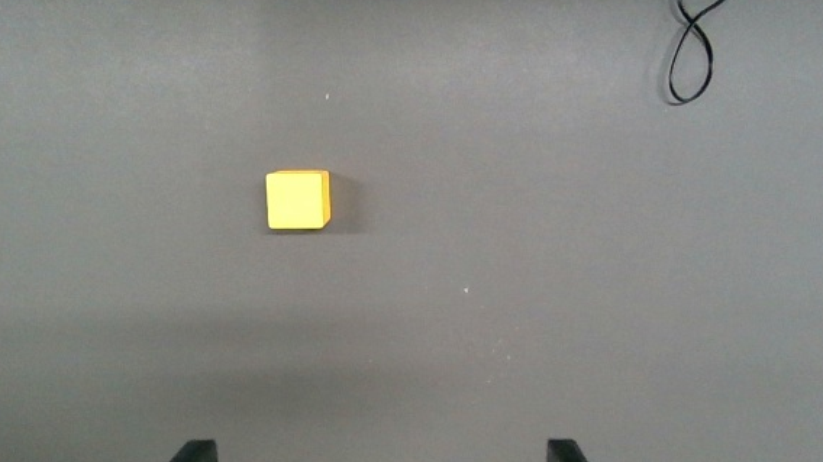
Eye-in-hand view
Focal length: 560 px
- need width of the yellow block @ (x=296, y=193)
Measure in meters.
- I'd put it at 0.057 meters.
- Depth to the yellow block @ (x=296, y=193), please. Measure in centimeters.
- The yellow block @ (x=296, y=193) sits about 50.9 centimeters away.
